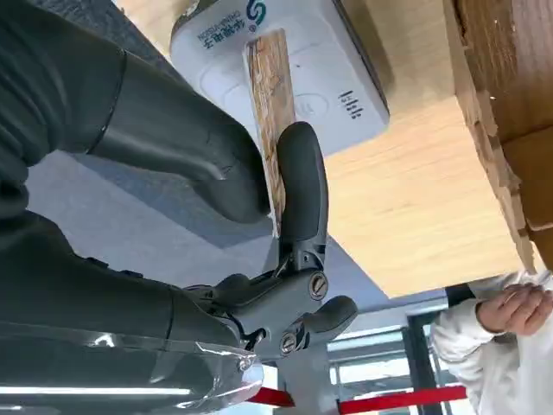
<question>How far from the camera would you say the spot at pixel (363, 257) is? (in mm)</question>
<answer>483 mm</answer>
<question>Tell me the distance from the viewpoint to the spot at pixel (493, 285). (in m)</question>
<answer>0.808 m</answer>
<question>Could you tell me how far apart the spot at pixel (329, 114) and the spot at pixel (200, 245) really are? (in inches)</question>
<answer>72.7 in</answer>
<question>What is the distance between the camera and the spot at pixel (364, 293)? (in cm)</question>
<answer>281.9 cm</answer>
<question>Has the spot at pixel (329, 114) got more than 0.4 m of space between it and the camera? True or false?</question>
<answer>False</answer>
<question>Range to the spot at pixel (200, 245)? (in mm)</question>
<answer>2002 mm</answer>
